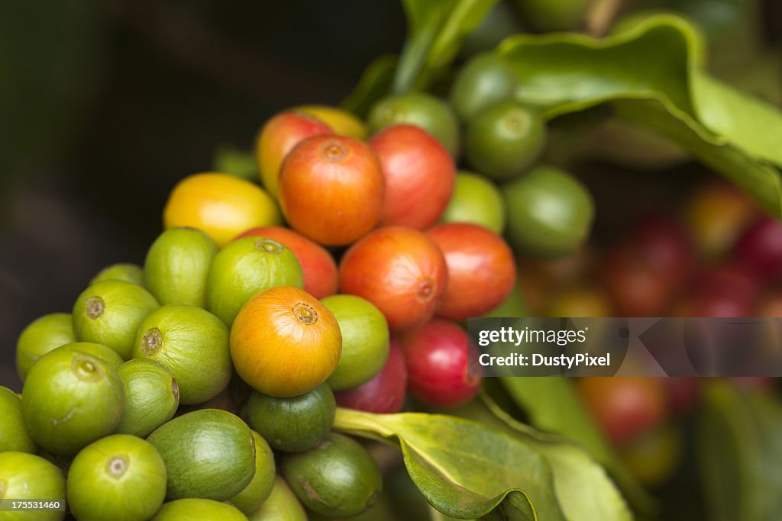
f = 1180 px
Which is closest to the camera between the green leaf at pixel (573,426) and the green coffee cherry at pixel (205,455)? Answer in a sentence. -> Comparing how far the green leaf at pixel (573,426) and the green coffee cherry at pixel (205,455) are from the camera, the nearer is the green coffee cherry.
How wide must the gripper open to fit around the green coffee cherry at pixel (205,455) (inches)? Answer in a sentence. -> Measured across, the green coffee cherry at pixel (205,455) comes to 0.5 inches.
